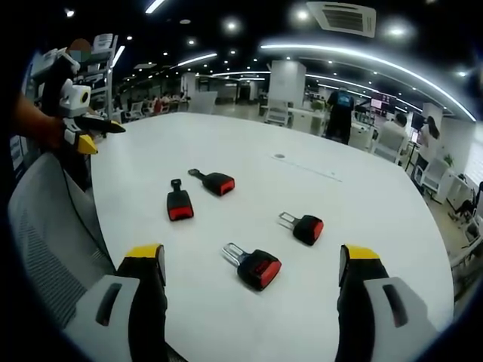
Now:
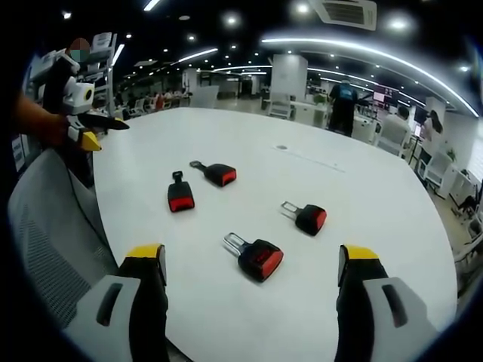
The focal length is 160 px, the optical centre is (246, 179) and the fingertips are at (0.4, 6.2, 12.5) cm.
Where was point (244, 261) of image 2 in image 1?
[243, 271]
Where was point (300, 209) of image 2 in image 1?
[298, 219]
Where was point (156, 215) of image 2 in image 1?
[155, 223]
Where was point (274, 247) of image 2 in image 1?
[272, 258]
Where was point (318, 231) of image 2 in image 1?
[315, 241]
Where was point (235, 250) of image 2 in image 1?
[234, 260]
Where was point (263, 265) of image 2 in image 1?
[262, 275]
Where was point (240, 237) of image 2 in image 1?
[239, 248]
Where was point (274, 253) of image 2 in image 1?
[272, 263]
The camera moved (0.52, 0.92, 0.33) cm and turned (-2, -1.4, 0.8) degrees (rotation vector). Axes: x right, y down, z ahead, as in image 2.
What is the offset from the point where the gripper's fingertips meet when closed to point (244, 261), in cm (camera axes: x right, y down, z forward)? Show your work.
In image 1: (243, 271)
Lens distortion: too large to triangulate
Depth ≈ 18.8 cm
Right of the camera ≈ -0.2 cm
Down from the camera ≈ 10.8 cm
Offset = (right, down, depth) - fingertips = (-0.2, 10.8, 18.8) - (0.4, 6.2, 12.5) = (-0.6, 4.6, 6.3) cm
Is that point where the fingertips would close? no
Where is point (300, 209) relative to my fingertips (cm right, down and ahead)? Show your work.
In image 1: (298, 219)
Lens distortion: small
With the camera's turn undone = (298, 219) rotated by (2, 1.4, -0.8) degrees = (302, 213)
Shift in y = 213 - 209 = 4 px, too small to triangulate
Depth ≈ 29.8 cm
Right of the camera ≈ 10.7 cm
Down from the camera ≈ 6.0 cm
Offset = (right, down, depth) - fingertips = (10.7, 6.0, 29.8) - (0.4, 6.2, 12.5) = (10.3, -0.2, 17.3) cm
Is that point where the fingertips would close? no
